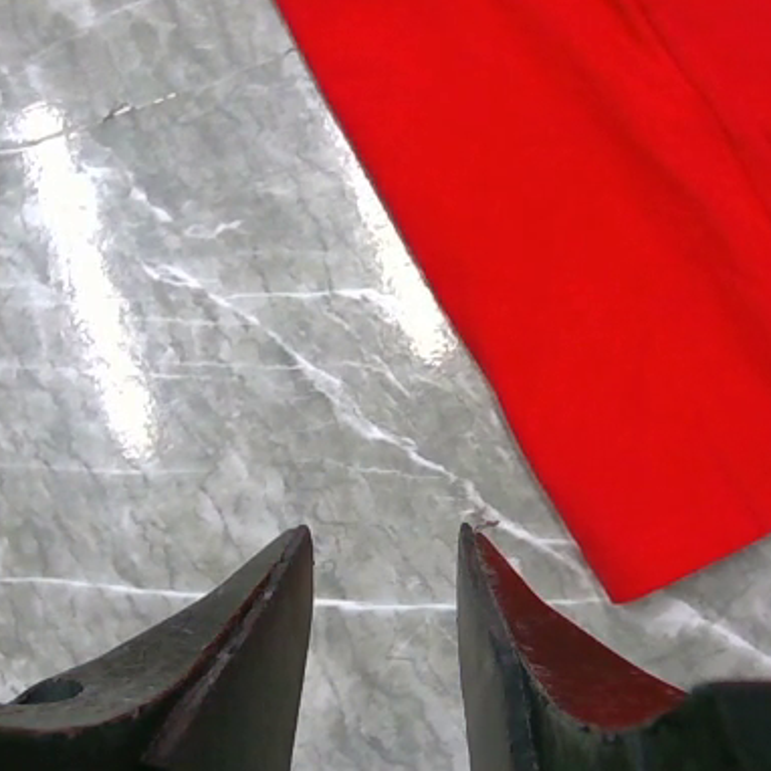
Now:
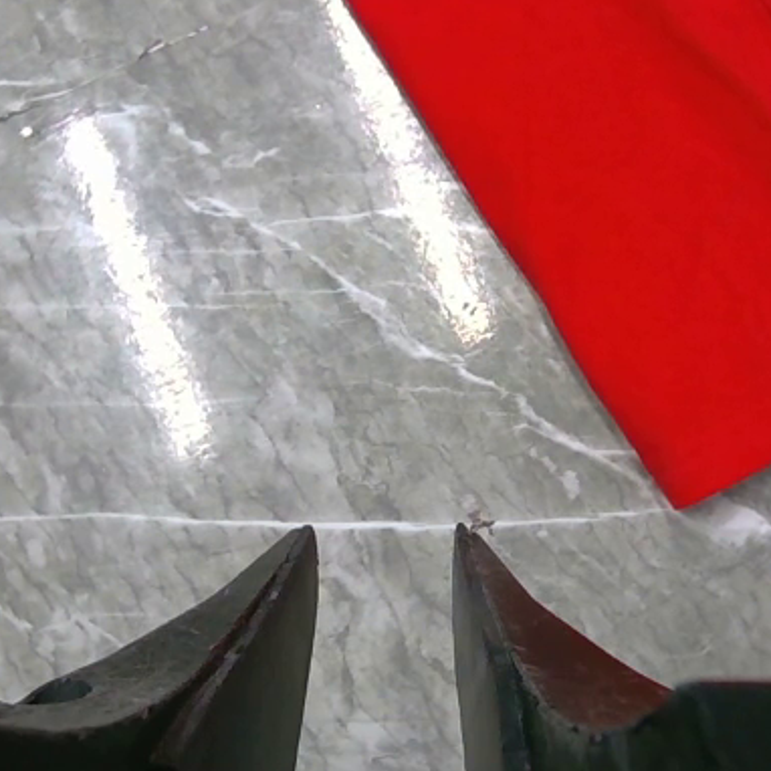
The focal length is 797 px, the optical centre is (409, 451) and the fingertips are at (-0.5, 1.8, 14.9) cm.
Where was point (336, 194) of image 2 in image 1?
[295, 271]
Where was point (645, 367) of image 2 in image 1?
[590, 461]
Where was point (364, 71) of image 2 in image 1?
[329, 151]
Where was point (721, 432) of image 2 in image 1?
[660, 530]
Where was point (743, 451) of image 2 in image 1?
[680, 548]
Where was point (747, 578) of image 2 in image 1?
[678, 669]
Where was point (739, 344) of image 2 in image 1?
[681, 444]
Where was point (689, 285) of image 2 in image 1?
[635, 384]
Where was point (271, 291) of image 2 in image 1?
[226, 364]
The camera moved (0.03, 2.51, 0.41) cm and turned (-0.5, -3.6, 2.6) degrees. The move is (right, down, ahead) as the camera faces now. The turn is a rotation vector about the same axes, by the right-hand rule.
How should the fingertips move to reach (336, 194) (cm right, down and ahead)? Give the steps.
Same point in image 1: (295, 271)
Lens distortion: small
Without the rotation = (295, 271) rotated by (0.5, 3.6, -2.6) degrees = (337, 269)
Shift in y = 269 - 194 = 75 px
Pixels from centre = 269 - 451 = -182 px
Depth = (focal length · move down - pixels from centre · move ahead) / shift = (797 · 2.51 - (-182) · 0.41) / 75 = (2000.47 - (-74.62)) / 75 = 2075.09 / 75 = 27.7 cm
Right of the camera = (x - centre x) · depth / focal length = (336 - 409) · 27.7 / 797 = -2.5 cm
Down from the camera = (y - centre y) · depth / focal length = (194 - 451) · 27.7 / 797 = -8.9 cm
Offset = (right, down, depth) - fingertips = (-2.5, -8.9, 27.7) - (-0.5, 1.8, 14.9) = (-2.0, -10.7, 12.8) cm
If I closed now, would that point be between the fingertips? no
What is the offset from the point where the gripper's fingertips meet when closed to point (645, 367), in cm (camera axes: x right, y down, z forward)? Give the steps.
Same point in image 1: (590, 461)
Lens distortion: small
Without the rotation = (590, 461) rotated by (0.5, 3.6, -2.6) degrees = (644, 445)
Shift in y = 445 - 367 = 78 px
Pixels from centre = 445 - 451 = -6 px
Depth = (focal length · move down - pixels from centre · move ahead) / shift = (797 · 2.51 - (-6) · 0.41) / 78 = (2000.47 - (-2.46)) / 78 = 2002.93 / 78 = 25.7 cm
Right of the camera = (x - centre x) · depth / focal length = (645 - 409) · 25.7 / 797 = 7.6 cm
Down from the camera = (y - centre y) · depth / focal length = (367 - 451) · 25.7 / 797 = -2.7 cm
Offset = (right, down, depth) - fingertips = (7.6, -2.7, 25.7) - (-0.5, 1.8, 14.9) = (8.1, -4.5, 10.8) cm
If I closed now, would that point be between the fingertips? no
